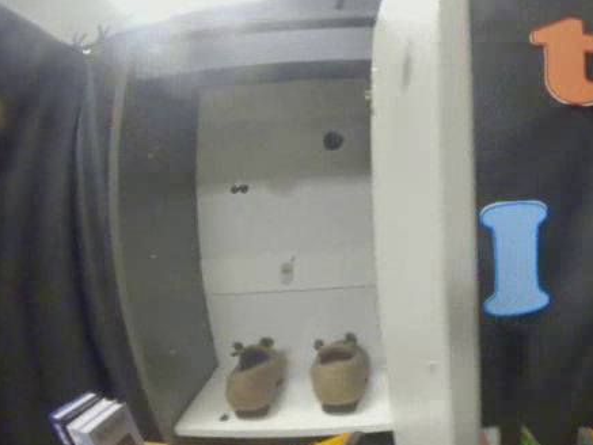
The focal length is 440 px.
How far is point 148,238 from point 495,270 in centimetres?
72.0

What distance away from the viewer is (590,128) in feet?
2.697

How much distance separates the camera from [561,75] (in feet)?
2.743

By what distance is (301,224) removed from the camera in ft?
2.752

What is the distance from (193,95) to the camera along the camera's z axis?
826 mm

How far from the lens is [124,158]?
1.915ft

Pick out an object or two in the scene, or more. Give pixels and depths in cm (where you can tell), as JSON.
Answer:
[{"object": "cabinet door", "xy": [429, 235]}, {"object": "shoe cabinet", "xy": [277, 208], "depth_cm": 84.4}, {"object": "white shelf", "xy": [284, 419], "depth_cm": 58.9}]

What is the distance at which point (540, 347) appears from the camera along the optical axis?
2.897 feet

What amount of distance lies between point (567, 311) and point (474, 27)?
0.812 metres

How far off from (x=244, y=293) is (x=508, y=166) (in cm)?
63.6

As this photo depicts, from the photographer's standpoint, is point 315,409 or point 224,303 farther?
point 224,303

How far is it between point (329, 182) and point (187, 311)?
367 mm

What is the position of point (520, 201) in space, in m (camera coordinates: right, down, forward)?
(0.483, -0.060, 0.884)

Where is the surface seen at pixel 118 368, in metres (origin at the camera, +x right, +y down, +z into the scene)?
(-0.508, 0.396, 1.060)

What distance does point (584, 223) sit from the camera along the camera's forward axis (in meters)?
0.838

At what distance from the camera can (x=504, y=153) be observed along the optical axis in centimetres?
89.3
